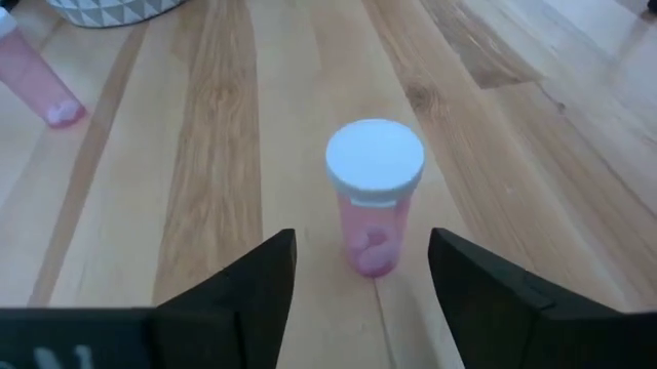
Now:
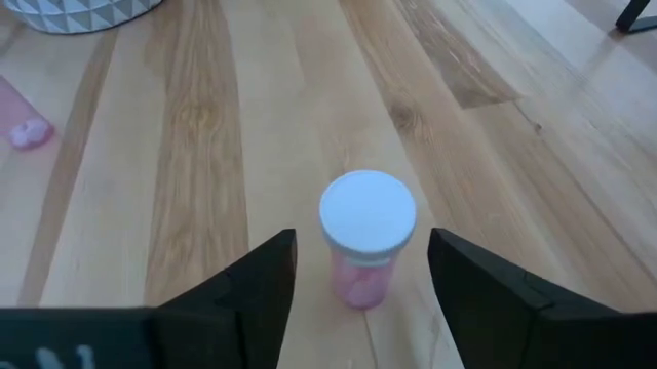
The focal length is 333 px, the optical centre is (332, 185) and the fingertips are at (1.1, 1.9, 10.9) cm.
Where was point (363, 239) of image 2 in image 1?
[370, 181]
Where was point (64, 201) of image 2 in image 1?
[89, 173]
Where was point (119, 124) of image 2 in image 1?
[144, 104]
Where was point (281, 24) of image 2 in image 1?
[302, 13]
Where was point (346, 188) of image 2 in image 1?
[354, 136]
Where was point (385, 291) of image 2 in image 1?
[396, 258]
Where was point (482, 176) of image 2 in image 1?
[501, 152]
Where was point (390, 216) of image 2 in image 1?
[398, 160]
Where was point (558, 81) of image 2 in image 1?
[585, 62]
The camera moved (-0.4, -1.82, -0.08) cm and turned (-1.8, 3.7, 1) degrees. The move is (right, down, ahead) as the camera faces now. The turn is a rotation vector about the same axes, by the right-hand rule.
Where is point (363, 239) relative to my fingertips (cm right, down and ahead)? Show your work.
Same point in image 1: (370, 181)
Lens distortion: small
With the camera's turn undone = (370, 181) rotated by (1.8, -3.7, -1) degrees = (348, 170)
Shift in y = 170 - 239 = -69 px
Pixels from centre = 170 - 185 = -15 px
Depth = (focal length * move down - pixels from centre * move ahead) / shift = (333 * (-1.82) - (-15) * (-0.08)) / (-69) = (-606.06 - 1.2) / (-69) = -607.26 / (-69) = 8.8 cm
Right of the camera = (x - centre x) * depth / focal length = (363 - 332) * 8.8 / 333 = 0.8 cm
Down from the camera = (y - centre y) * depth / focal length = (239 - 185) * 8.8 / 333 = 1.4 cm
From the fingertips = (right, down, depth) - fingertips = (0.8, 1.4, 8.8) - (1.1, 1.9, 10.9) = (-0.3, -0.5, -2.1) cm
Between the fingers? maybe
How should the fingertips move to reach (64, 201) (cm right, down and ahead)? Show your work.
Same point in image 1: (89, 173)
Lens distortion: small
With the camera's turn undone = (89, 173) rotated by (1.8, -3.7, -1) degrees = (54, 166)
Shift in y = 166 - 201 = -35 px
Pixels from centre = 166 - 185 = -19 px
Depth = (focal length * move down - pixels from centre * move ahead) / shift = (333 * (-1.82) - (-19) * (-0.08)) / (-35) = (-606.06 - 1.52) / (-35) = -607.58 / (-35) = 17.4 cm
Right of the camera: about -14.3 cm
Down from the camera: about 0.8 cm
From the fingertips = (right, down, depth) - fingertips = (-14.3, 0.8, 17.4) - (1.1, 1.9, 10.9) = (-15.4, -1.1, 6.5) cm
Between the fingers? no
